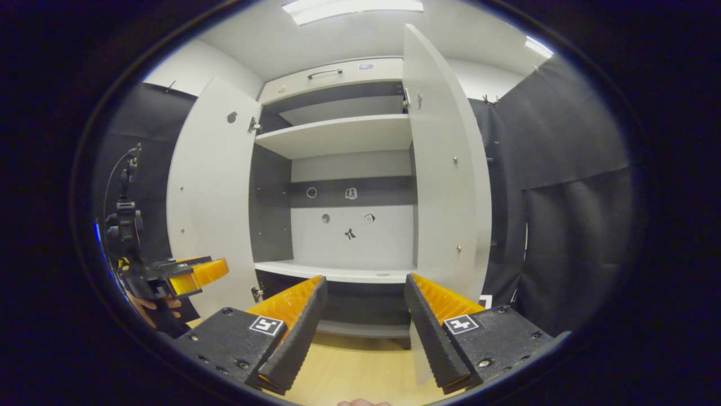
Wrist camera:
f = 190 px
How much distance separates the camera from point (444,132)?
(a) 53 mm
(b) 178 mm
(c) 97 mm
b
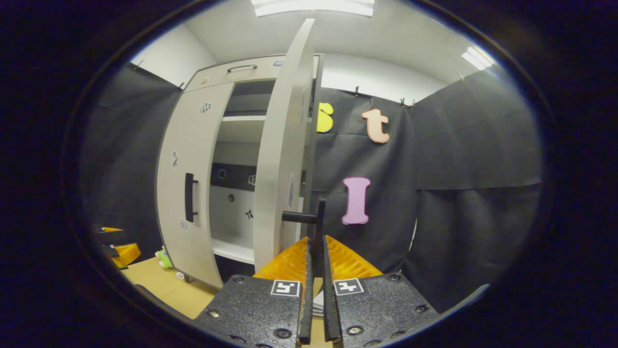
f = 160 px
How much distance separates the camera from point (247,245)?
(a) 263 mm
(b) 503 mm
b
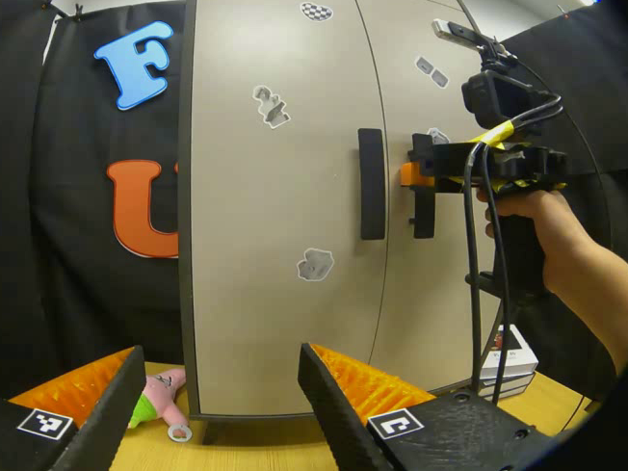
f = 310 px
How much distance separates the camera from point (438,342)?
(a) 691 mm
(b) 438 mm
b
